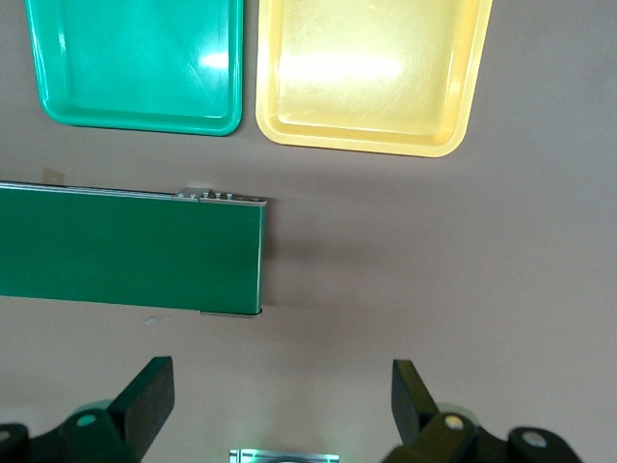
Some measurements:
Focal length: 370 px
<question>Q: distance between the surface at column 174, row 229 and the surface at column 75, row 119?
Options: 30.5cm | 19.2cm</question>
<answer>19.2cm</answer>
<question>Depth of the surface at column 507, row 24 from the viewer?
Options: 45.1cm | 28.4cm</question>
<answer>45.1cm</answer>
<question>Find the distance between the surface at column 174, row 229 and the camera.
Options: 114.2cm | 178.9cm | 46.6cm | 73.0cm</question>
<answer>46.6cm</answer>
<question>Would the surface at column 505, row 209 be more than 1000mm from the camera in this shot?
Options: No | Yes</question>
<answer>No</answer>
